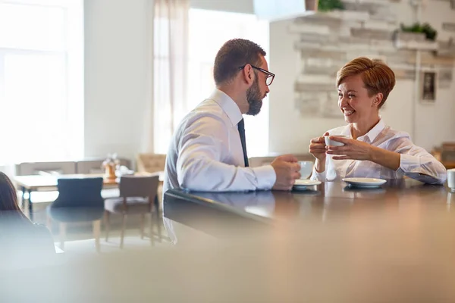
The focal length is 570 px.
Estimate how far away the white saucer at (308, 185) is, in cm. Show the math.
Endpoints: (294, 183), (320, 184)
True span ≈ 8.7 cm
Span in pixels = √((320 - 294)² + (184 - 183)²) = 26 px
Depth = focal length · true span / span in pixels = 570 · 8.7 / 26 = 190.7 cm
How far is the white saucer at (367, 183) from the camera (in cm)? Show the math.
Endpoints: (342, 179), (386, 181)
True span ≈ 15.1 cm
Span in pixels = √((386 - 342)² + (181 - 179)²) = 44 px
Depth = focal length · true span / span in pixels = 570 · 15.1 / 44 = 195.6 cm
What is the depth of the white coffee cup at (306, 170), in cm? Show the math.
Endpoints: (306, 160), (306, 179)
True span ≈ 6.3 cm
Span in pixels = 179 - 160 = 19 px
Depth = focal length · true span / span in pixels = 570 · 6.3 / 19 = 189.0 cm
